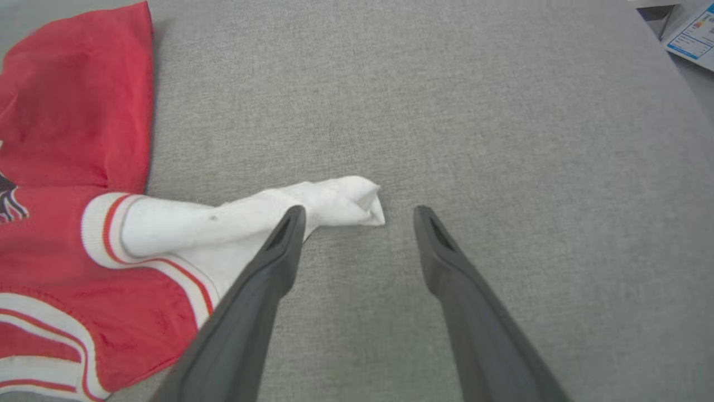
I need the actual distance from point (114, 54) to point (201, 272), not the on-screen one. (Unit: millimetres)
Answer:
Around 184 millimeters, point to point.
From this vantage point, how far off is point (114, 54) in millimetres?
Answer:
198 millimeters.
Quick one: depth of point (433, 232) in millimetres?
Answer:
I'd say 93 millimeters.
i need the depth for point (327, 55)
(Unit: millimetres)
Answer:
The depth is 203 millimeters.
Report the depth difference of point (214, 84) with respect to point (558, 152). (Unit: millimetres)
Answer:
Point (214, 84) is farther by 35 millimeters.
Find the depth of point (201, 272). (Unit: millimetres)
Answer:
About 150 millimeters.
